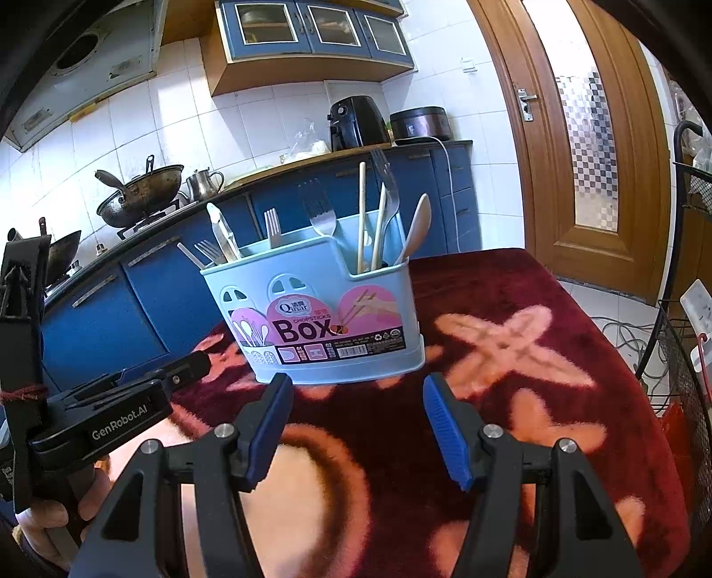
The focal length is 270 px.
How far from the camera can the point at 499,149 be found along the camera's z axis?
112.4 centimetres

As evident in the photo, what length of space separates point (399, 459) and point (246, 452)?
0.422ft

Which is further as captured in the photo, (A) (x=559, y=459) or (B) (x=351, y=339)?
(B) (x=351, y=339)

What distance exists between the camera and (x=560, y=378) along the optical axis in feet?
0.577

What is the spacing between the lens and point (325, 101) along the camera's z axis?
1.175 m

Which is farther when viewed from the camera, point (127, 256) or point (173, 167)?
point (173, 167)

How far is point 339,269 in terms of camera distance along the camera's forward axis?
20.5 cm

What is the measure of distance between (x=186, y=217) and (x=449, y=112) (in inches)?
57.28

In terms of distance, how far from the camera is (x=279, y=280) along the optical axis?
21.4 cm

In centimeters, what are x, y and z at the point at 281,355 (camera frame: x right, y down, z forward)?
(-7.4, 4.5, 25.8)

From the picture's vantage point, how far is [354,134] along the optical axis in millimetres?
1013

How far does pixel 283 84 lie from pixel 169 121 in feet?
1.990

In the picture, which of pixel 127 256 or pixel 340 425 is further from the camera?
pixel 127 256

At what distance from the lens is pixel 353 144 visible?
40.76 inches

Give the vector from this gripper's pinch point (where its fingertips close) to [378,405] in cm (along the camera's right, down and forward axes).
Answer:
(1.7, 4.4, 8.7)

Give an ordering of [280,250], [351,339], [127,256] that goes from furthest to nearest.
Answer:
[127,256], [351,339], [280,250]

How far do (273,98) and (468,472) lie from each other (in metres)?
1.509

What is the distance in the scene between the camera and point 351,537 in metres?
0.120

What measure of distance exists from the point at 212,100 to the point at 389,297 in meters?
1.309

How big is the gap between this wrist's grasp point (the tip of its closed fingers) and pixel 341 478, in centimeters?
8.6

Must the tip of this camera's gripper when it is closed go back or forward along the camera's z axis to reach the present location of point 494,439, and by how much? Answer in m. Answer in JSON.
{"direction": "back", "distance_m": 0.061}

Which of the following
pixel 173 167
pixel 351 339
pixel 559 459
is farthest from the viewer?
pixel 173 167

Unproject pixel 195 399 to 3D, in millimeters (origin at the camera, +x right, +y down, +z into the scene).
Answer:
(-193, 109, 272)

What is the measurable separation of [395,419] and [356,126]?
1.180 m

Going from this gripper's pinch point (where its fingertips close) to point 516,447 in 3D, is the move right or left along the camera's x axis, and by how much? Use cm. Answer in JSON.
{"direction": "right", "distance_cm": 4.7}

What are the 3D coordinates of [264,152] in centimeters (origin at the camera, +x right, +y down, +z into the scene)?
(-43.7, -73.5, 108.1)

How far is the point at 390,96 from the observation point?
137.6 centimetres
